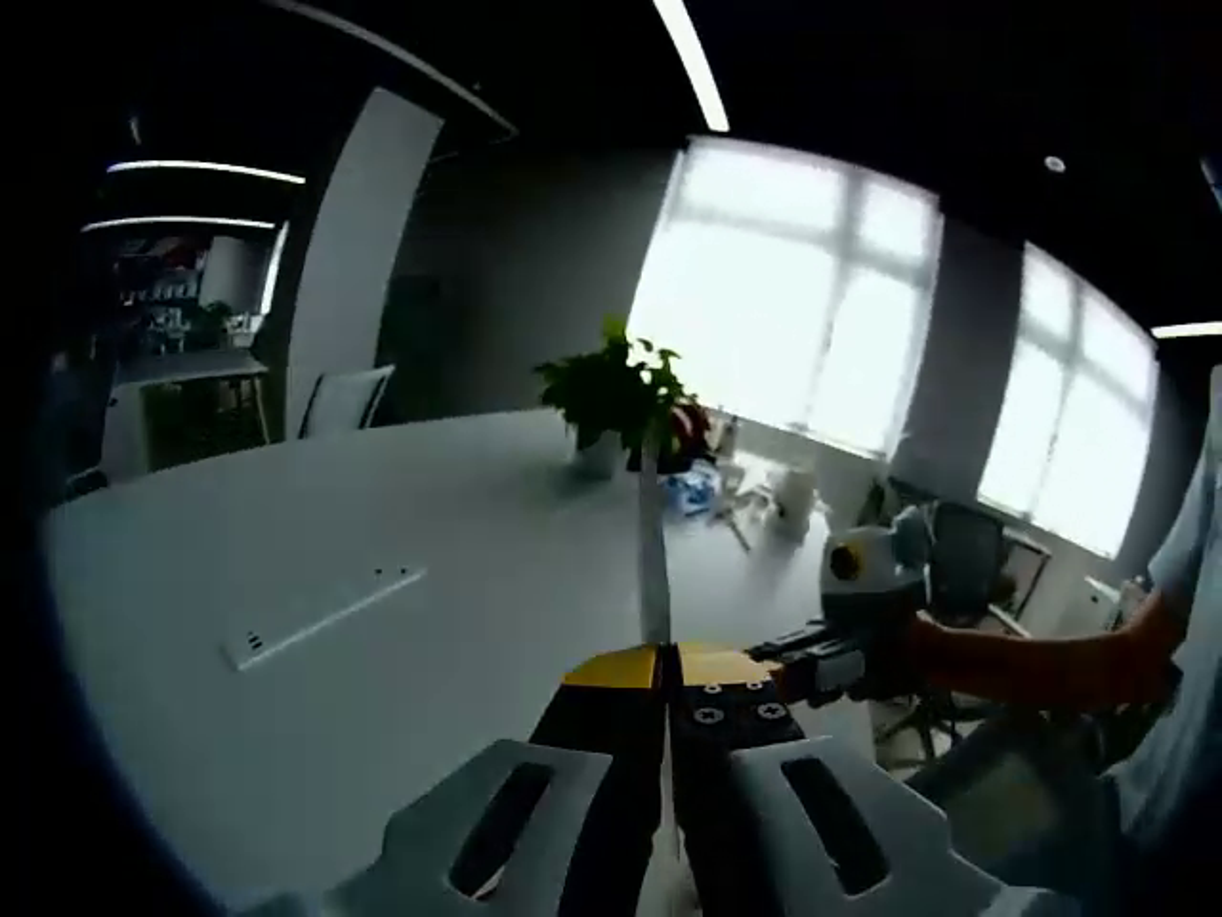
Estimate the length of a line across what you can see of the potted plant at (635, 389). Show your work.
Physical size ~ 28.4 cm
Edges: (571, 425), (673, 368)
Size in pixels = sqrt((673 - 571)**2 + (425 - 368)**2) = 117 px
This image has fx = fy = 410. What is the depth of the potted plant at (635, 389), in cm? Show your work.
Depth = focal length * physical size / size in pixels = 410 * 28.4 / 117 = 99.5 cm
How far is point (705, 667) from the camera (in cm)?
9.1
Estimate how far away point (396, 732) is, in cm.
22.6
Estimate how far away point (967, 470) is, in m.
1.873
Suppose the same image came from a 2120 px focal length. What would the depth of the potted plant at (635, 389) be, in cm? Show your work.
Depth = focal length * physical size / size in pixels = 2120 * 28.4 / 117 = 514.6 cm
